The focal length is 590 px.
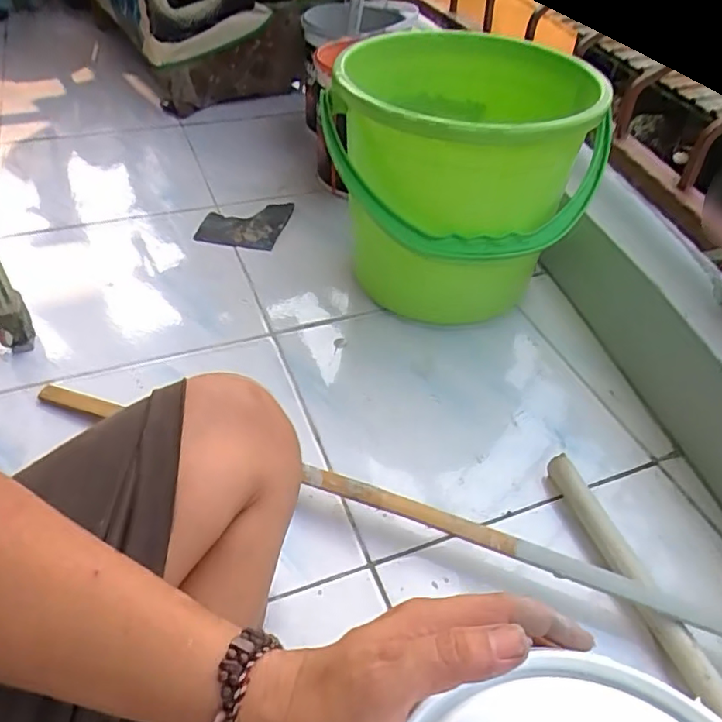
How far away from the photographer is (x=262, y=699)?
240 millimetres

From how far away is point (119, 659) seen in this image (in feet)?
0.814

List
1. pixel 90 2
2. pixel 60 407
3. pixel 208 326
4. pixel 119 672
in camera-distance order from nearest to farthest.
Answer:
pixel 119 672 → pixel 60 407 → pixel 208 326 → pixel 90 2

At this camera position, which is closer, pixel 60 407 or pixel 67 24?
pixel 60 407

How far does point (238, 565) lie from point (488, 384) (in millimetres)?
366

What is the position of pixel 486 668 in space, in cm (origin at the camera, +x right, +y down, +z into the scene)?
(4.8, 11.8, 22.8)

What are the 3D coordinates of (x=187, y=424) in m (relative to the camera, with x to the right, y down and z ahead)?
(-0.107, 0.039, 0.366)

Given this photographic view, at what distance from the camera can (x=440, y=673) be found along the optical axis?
0.742 feet

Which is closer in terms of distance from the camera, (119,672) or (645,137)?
(119,672)

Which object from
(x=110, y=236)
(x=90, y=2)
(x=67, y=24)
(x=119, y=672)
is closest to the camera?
(x=119, y=672)

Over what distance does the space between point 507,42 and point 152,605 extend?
1.049m

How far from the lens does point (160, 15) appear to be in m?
0.990

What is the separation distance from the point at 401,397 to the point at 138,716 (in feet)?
1.456

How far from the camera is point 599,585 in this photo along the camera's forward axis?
46.4 cm

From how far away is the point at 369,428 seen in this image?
2.132 ft

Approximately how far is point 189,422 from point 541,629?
0.228m

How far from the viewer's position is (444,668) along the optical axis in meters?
0.226

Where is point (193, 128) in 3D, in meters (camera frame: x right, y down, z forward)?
(-0.341, -0.472, 1.206)

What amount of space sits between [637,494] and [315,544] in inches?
12.34

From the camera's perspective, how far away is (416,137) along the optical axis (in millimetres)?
579

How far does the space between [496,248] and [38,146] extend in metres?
1.590

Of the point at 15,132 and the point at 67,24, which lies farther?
the point at 67,24

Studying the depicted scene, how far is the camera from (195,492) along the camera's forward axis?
349 millimetres
